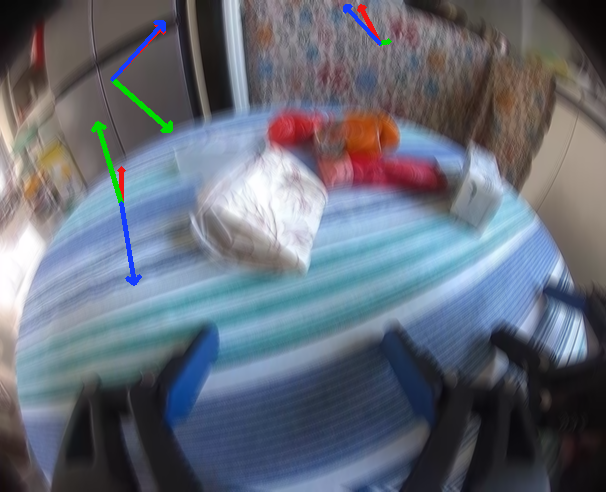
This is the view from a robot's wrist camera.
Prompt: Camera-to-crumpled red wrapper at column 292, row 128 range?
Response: roughly 23.5 cm

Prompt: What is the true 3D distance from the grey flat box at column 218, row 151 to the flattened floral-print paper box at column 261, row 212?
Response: roughly 11.4 cm

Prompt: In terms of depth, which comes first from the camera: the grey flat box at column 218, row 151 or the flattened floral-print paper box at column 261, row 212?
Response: the flattened floral-print paper box

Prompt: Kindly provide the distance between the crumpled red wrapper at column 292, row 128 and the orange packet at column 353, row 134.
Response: roughly 7.1 cm

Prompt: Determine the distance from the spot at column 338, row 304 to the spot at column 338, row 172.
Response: roughly 11.2 cm

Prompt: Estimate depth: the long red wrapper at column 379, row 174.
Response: roughly 19.3 cm

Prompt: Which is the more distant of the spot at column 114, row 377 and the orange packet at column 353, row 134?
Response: the orange packet at column 353, row 134

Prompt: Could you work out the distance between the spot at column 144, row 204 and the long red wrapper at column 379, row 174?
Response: roughly 22.8 cm

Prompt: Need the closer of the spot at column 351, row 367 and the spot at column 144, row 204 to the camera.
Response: the spot at column 351, row 367

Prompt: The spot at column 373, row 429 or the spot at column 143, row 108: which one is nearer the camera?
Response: the spot at column 373, row 429

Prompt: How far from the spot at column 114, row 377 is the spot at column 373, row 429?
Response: roughly 14.9 cm

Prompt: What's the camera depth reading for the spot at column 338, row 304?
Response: roughly 13.0 cm

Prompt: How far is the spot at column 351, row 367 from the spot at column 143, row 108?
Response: roughly 104.3 cm

